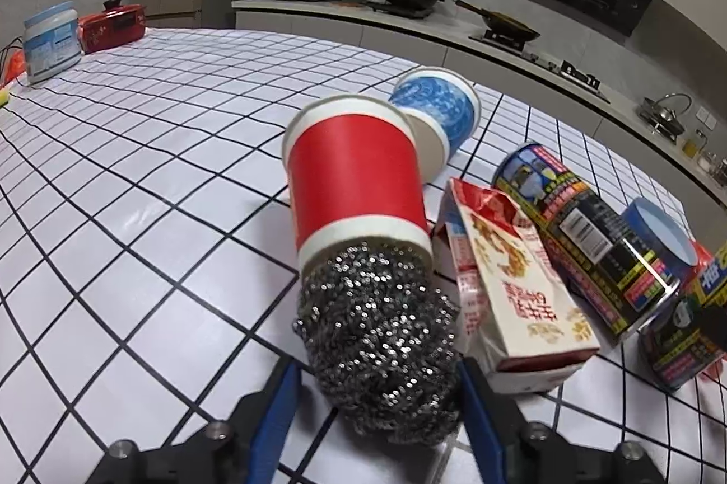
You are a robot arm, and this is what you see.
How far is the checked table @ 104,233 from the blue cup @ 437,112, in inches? 8.4 in
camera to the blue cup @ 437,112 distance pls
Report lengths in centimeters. 19.2 cm
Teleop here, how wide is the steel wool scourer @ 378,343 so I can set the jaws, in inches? 1.8 in
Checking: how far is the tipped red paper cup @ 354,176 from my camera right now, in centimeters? 12.3 cm
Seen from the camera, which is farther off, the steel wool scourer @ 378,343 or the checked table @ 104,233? the checked table
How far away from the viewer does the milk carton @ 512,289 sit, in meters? 0.132 m
